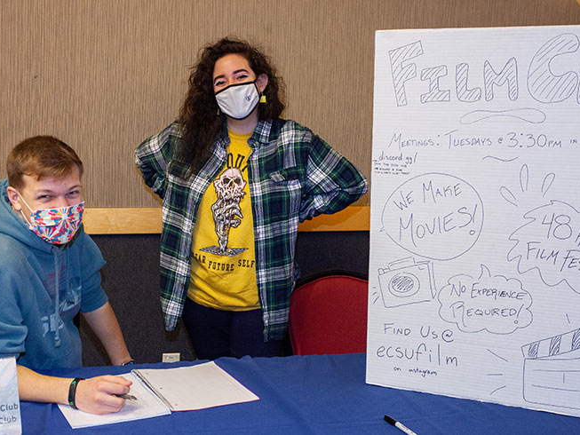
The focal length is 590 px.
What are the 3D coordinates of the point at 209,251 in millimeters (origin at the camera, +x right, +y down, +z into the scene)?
(-306, 129, 2202)

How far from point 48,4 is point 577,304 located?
7.86 feet

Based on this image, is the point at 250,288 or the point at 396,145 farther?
the point at 250,288

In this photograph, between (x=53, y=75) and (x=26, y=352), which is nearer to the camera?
(x=26, y=352)

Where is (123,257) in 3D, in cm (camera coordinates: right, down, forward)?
(-81, 19, 280)

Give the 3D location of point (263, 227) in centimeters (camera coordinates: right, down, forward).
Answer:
(-10, 4, 220)

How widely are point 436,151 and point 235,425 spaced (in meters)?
0.78

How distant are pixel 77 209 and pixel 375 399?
88cm

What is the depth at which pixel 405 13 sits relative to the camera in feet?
10.1

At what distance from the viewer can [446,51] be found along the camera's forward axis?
4.64 feet

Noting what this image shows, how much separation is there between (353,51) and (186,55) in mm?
855

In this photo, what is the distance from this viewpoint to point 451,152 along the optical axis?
1.43m

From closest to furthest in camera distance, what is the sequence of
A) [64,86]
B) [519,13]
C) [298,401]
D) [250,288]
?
[298,401] → [250,288] → [64,86] → [519,13]

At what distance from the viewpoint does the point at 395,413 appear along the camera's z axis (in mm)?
1356

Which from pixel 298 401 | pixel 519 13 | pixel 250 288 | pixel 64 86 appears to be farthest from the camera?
pixel 519 13

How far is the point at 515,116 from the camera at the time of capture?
1.39 meters

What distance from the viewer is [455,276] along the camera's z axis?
1446mm

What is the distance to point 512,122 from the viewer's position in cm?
139

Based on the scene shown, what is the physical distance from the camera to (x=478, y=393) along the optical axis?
1.44 meters

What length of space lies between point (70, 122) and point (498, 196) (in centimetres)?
200

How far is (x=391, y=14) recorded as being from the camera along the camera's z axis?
10.1 feet

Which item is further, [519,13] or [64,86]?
[519,13]

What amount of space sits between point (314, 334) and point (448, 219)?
0.89 m
